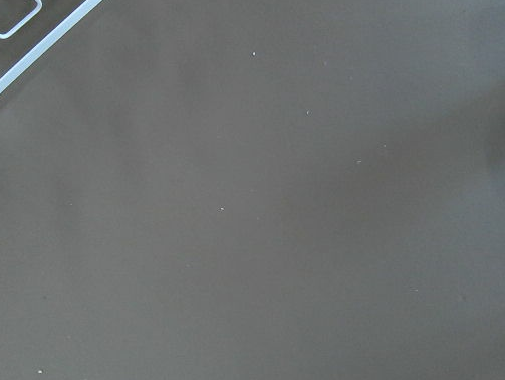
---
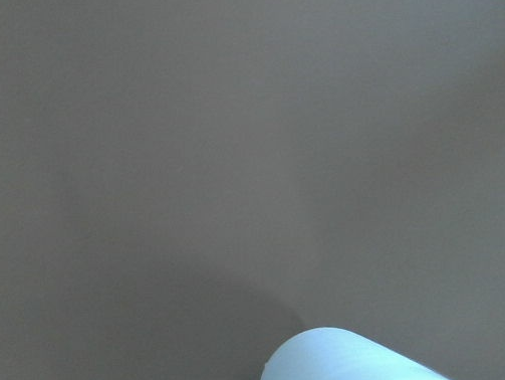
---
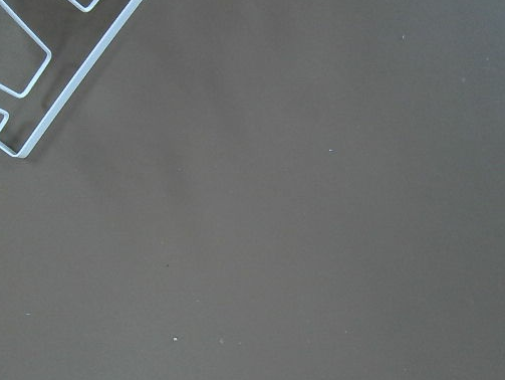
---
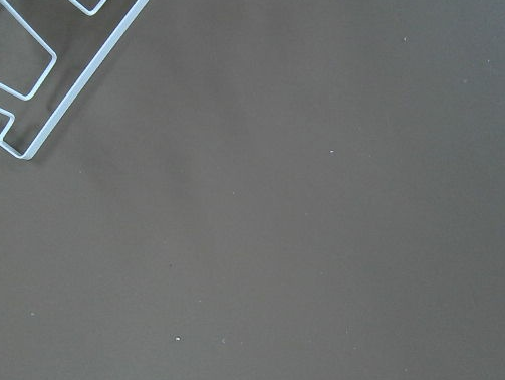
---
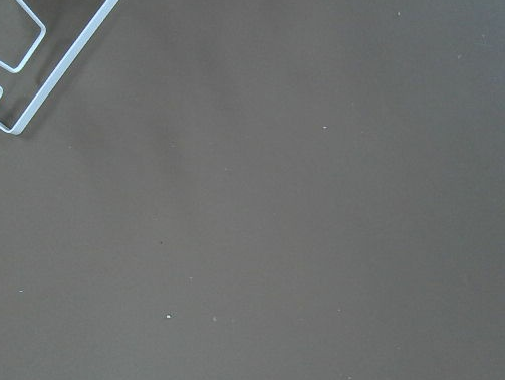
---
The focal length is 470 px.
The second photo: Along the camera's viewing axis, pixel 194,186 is 0.227 m out.
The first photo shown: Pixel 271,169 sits 0.390 m from the camera.
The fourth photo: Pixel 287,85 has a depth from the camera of 0.388 m.
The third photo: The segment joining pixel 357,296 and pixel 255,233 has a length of 0.098 m.
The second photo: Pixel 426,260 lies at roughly 0.247 m from the camera.
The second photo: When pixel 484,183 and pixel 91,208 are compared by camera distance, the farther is pixel 484,183.
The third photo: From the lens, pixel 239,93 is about 0.383 m away.
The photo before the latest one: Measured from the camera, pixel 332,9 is 0.390 m away.
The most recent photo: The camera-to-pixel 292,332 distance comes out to 0.381 m.
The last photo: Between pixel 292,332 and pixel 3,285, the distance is 0.242 m.
